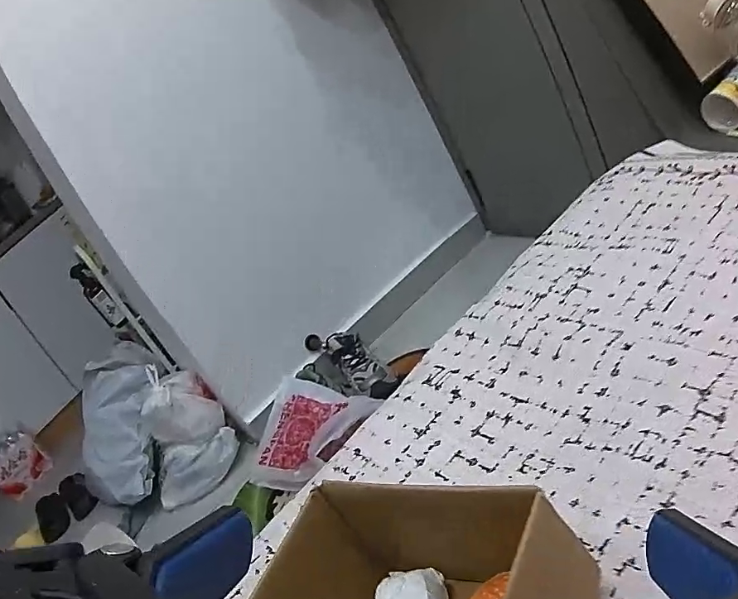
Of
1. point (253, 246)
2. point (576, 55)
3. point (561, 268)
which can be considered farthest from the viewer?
point (253, 246)

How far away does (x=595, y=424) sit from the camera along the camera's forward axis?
0.395 m

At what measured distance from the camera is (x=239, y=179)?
1414 mm

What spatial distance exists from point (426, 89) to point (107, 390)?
1.169 meters

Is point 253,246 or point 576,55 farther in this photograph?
point 253,246

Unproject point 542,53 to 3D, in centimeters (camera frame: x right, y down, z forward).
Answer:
(37.6, -57.0, 129.4)

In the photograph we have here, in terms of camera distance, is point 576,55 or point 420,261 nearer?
point 576,55

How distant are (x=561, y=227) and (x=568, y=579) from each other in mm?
454

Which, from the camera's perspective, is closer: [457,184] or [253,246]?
[253,246]

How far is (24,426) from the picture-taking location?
2.184 meters

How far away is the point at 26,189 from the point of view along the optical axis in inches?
92.12

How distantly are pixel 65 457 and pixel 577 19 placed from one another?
85.89 inches

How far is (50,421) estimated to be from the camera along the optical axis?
7.476 feet

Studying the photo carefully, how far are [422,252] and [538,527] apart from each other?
1500 mm

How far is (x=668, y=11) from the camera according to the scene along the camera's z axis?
71.1 centimetres

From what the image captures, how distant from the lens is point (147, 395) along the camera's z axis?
1482 mm

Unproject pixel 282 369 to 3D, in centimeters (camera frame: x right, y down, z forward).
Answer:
(-21.6, 16.9, 151.6)

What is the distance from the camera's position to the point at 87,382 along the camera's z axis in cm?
156.1

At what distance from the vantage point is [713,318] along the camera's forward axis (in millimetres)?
413

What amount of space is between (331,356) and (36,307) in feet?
4.839

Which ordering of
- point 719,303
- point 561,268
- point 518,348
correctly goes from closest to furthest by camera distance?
point 719,303 → point 518,348 → point 561,268

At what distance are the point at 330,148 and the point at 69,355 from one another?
1.482 metres

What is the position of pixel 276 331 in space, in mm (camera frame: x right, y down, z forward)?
(-227, 75, 1503)
